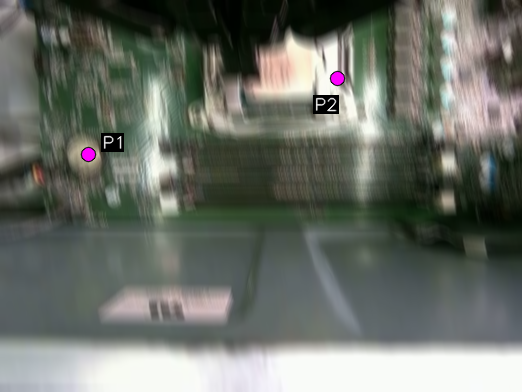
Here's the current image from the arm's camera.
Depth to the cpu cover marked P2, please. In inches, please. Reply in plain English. The depth is 7.0 in.
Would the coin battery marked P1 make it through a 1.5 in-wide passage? Yes.
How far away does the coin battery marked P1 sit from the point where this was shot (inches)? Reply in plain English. The coin battery marked P1 sits about 7.3 in away.
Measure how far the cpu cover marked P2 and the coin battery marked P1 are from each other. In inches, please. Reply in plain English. About 5.8 in apart.
